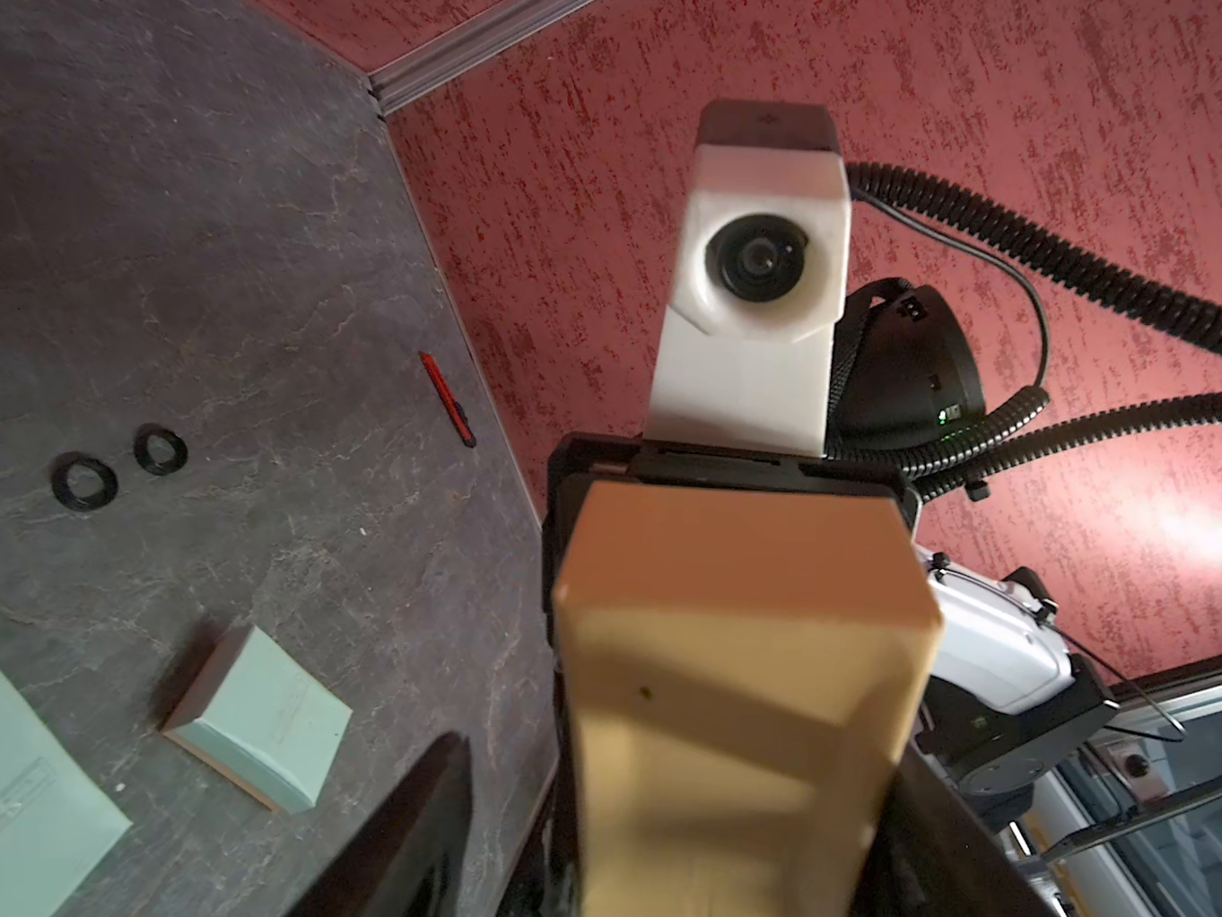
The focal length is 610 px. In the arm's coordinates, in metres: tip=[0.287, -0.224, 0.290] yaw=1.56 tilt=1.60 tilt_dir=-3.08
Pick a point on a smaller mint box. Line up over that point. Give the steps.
Smaller mint box: pixel (256, 716)
Spot straight below the gripper: left of the image
Offset right in the image ≈ 0.062 m
Offset up in the image ≈ 0.153 m
Image right, in the arm's axes = (cos(yaw), sin(yaw)) = (cos(1.56), sin(1.56)) = (0.011, 1.000)
Image up, in the arm's axes = (-sin(yaw), cos(yaw)) = (-1.000, 0.011)
Move = offset right × image right + offset up × image up = 0.062 × (0.011, 1.000) + 0.153 × (-1.000, 0.011) = (-0.152, 0.064) m
Target = tip + move = (0.287, -0.224) + (-0.152, 0.064) = (0.135, -0.160) m
Length of the move = √((-0.152)² + 0.064²) = 0.165 m
Already lined up (within 0.02 m)? 0.165 ≥ 0.02, so no
